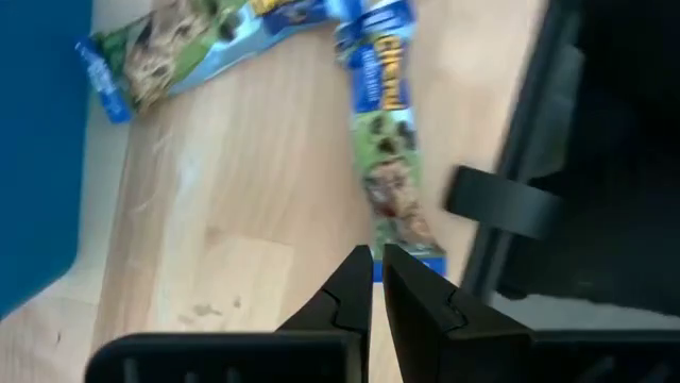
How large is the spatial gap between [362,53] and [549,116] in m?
0.105

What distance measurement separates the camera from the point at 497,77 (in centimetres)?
17.6

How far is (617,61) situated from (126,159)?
0.260 m

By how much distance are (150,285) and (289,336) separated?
179 millimetres

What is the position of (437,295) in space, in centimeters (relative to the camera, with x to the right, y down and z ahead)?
(2.0, 2.1, 7.1)

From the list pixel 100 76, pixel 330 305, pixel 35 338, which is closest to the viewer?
pixel 330 305

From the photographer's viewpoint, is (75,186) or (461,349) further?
(75,186)

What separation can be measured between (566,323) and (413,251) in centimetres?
11.9

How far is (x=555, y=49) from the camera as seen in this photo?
175 millimetres

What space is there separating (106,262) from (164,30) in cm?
12.2

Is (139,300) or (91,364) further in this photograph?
(139,300)

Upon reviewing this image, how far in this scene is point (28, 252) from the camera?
146 millimetres

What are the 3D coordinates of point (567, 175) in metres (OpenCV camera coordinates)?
(0.127, -0.011, 0.193)

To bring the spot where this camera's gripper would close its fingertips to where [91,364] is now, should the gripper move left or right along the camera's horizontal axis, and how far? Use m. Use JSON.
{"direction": "left", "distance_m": 0.037}

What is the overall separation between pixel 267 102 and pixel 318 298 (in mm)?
126

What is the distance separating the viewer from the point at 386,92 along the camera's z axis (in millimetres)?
163

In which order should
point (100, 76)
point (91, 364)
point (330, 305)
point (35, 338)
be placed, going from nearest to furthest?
point (91, 364), point (330, 305), point (100, 76), point (35, 338)

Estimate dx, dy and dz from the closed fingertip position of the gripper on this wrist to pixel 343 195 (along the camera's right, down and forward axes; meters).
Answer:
(-0.010, -0.019, 0.071)

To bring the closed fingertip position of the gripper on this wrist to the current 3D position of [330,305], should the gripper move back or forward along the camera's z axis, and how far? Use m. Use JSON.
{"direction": "back", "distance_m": 0.042}

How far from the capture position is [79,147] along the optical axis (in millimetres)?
170

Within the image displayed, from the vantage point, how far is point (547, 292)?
20.3 centimetres

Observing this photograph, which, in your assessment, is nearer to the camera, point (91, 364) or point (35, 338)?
point (91, 364)

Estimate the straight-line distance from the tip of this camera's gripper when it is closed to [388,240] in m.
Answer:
0.067

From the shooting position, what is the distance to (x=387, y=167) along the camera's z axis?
167mm

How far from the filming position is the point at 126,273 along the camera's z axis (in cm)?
18.1

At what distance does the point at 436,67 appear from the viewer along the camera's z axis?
0.569 ft

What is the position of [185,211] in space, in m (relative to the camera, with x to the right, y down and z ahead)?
(-0.082, 0.008, 0.178)
